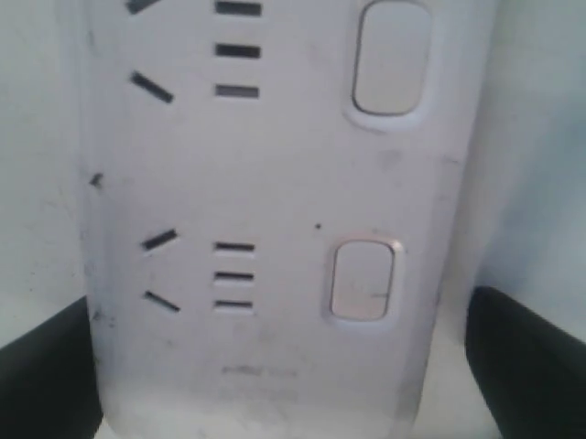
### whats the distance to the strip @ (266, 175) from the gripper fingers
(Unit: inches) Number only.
2.2

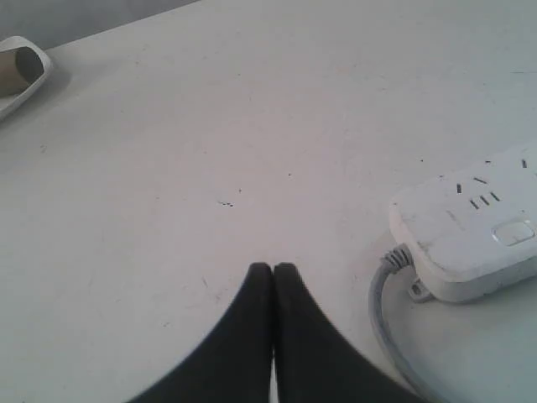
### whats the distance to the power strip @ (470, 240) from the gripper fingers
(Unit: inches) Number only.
5.0

